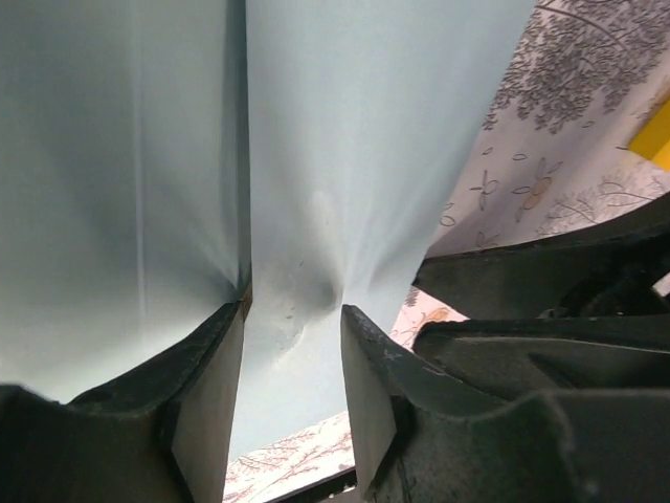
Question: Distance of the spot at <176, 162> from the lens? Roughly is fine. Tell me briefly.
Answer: Around 110 mm.

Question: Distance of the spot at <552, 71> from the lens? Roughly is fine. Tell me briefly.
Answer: Around 156 mm.

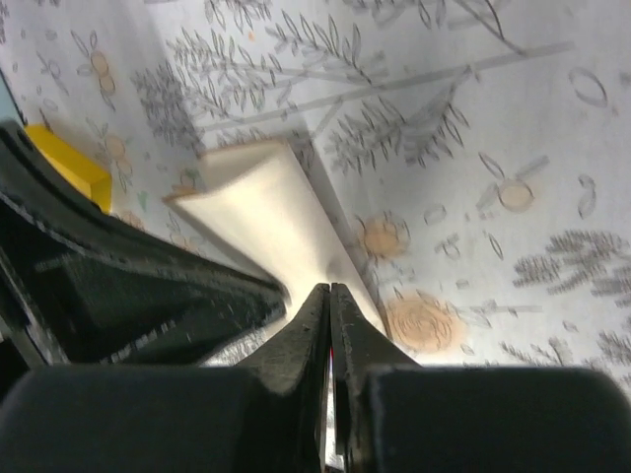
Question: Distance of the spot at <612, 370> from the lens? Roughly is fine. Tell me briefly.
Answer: Around 134 mm.

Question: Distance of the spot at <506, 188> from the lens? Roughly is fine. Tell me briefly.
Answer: Around 124 mm.

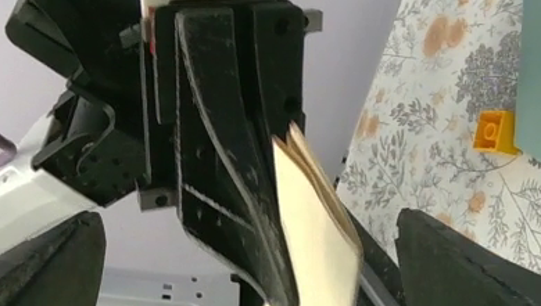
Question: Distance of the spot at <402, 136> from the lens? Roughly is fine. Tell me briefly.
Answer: Around 655 mm.

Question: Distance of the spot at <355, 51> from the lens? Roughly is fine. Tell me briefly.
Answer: Around 851 mm.

